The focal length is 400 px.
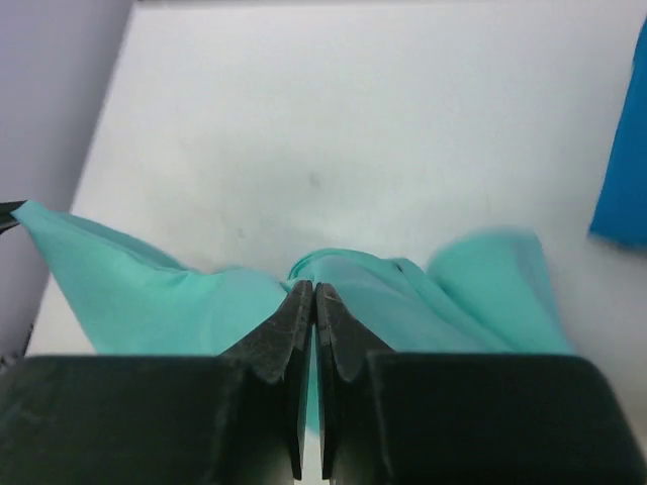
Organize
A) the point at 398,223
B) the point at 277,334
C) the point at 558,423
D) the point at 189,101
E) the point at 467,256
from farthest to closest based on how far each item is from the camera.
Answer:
the point at 189,101
the point at 398,223
the point at 467,256
the point at 277,334
the point at 558,423

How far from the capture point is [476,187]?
1.452ft

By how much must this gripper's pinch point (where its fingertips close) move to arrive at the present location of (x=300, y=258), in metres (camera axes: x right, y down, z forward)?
(-0.024, 0.004, 0.373)

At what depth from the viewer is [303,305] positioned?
0.388 feet

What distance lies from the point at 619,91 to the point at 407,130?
0.216m

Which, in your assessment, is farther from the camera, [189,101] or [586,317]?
[189,101]

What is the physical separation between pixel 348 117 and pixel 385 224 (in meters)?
0.158

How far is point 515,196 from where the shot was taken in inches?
16.69

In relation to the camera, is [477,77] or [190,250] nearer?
[477,77]

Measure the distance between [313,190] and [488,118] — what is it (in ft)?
0.749

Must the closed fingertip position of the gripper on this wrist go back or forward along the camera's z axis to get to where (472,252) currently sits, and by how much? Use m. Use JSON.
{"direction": "forward", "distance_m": 0.262}

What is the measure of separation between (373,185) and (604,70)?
0.268 m

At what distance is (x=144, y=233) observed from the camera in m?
0.657

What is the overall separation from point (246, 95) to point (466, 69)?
32.3 cm

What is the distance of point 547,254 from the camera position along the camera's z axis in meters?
0.401

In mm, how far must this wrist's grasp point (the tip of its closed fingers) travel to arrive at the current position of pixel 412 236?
334

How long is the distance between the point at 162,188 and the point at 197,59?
23.1cm

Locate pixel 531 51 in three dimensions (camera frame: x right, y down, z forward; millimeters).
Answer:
(236, -214, 443)

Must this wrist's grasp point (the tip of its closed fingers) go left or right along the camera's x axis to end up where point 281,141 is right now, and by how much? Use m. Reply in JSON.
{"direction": "left", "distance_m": 0.054}

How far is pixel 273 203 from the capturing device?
556mm

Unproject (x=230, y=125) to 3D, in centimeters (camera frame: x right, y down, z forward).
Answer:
(-14.0, -17.9, 61.6)

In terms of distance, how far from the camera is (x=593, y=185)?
1.292 feet

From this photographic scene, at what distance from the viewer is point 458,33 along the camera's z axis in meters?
0.484

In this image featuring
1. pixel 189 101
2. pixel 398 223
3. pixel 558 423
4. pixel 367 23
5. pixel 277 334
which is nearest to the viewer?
pixel 558 423

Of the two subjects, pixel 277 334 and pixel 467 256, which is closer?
pixel 277 334

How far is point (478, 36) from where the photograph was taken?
0.472m

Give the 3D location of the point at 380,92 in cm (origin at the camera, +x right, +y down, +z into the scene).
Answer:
(7.7, -19.3, 51.5)
